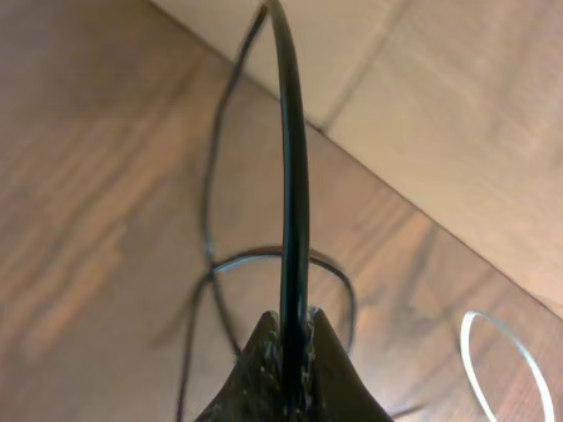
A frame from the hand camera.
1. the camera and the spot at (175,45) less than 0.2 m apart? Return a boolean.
false
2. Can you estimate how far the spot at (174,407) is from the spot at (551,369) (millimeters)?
My estimate is 304 mm.
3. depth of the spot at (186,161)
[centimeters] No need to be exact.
The depth is 33 cm.
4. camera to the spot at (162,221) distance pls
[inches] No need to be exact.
About 13 in from the camera.
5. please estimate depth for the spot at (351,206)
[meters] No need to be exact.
The depth is 0.34 m.
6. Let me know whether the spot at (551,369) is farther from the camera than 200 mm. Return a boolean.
true
